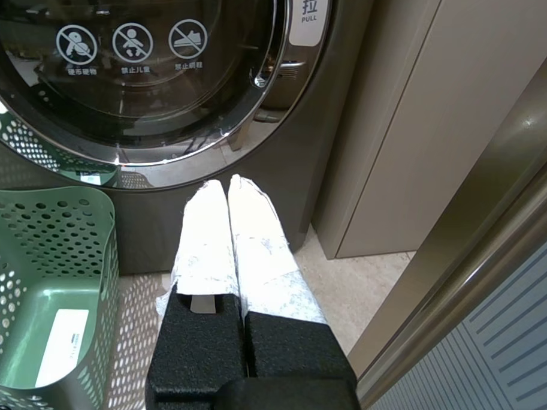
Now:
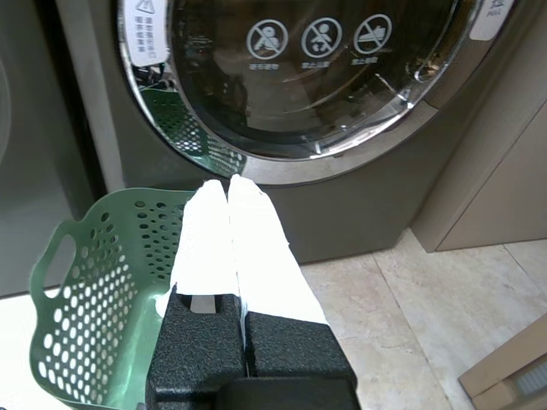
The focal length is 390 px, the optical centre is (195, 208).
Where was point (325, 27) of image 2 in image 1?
[132, 32]
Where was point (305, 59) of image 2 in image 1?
[123, 64]
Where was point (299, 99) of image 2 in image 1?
[133, 104]
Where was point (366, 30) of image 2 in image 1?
[180, 35]
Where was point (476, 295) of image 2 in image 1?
[367, 304]
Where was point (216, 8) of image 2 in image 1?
[11, 13]
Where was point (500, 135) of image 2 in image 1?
[366, 142]
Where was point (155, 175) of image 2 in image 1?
[11, 178]
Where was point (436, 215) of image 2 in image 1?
[330, 221]
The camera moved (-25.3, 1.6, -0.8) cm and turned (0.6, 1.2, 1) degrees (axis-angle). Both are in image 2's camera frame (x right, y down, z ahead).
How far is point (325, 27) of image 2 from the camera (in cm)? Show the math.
Match in image 1: (132, 32)
Lens distortion: small
With the camera's turn undone = (132, 32) rotated by (-0.6, -1.2, -1) degrees = (121, 37)
Disparity in x = 121 - 325 = -204 px
Pixels from centre = 121 - 195 = -74 px
Depth = (focal length * move right - pixels from centre * move ahead) / disparity = (390 * (-25.3) - (-74) * (-0.8)) / (-204) = (-9867 - 59.2) / (-204) = -9926.2 / (-204) = 48.7 cm
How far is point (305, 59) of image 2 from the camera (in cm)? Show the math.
Match in image 1: (123, 64)
Lens distortion: small
With the camera's turn undone = (123, 64) rotated by (-0.6, -1.2, -1) degrees = (112, 69)
Disparity in x = 112 - 305 = -193 px
Pixels from centre = 112 - 195 = -83 px
Depth = (focal length * move right - pixels from centre * move ahead) / disparity = (390 * (-25.3) - (-83) * (-0.8)) / (-193) = (-9867 - 66.4) / (-193) = -9933.4 / (-193) = 51.5 cm
